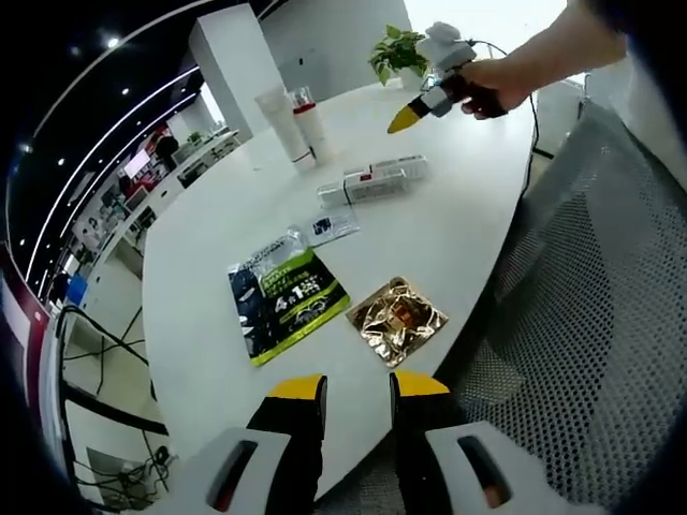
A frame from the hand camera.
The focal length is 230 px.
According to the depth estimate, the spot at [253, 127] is 2109 mm from the camera.
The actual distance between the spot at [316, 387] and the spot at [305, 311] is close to 123 mm.
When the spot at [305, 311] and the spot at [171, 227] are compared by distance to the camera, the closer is the spot at [305, 311].
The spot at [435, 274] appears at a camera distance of 198 mm.
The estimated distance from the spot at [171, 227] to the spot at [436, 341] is 747 mm.
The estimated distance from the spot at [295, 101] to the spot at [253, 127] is 2532 mm.
